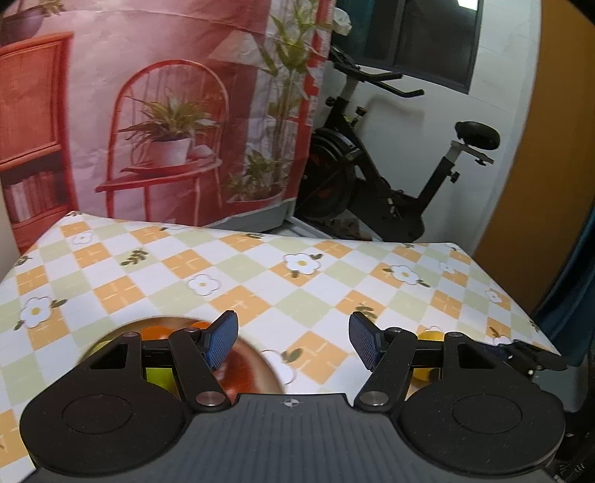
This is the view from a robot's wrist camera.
How far does point [269, 88] lie from the point of view of this shot? [metres] Tell me briefly.

Roughly 0.912 m.

dist point [302, 110] to point [400, 174]? [metres] Tell me briefly.

That's roughly 0.634 m.

Point [302, 110] is how far from the camera? [metres] Tell me briefly.

It's 1.110 m away.

Find the depth of point [130, 158]. [metres] Tell me briefly.

About 0.653 m.

I want to know how far point [400, 174] is from the camera. [metres] Tell me briefly.

Around 1.379 m.

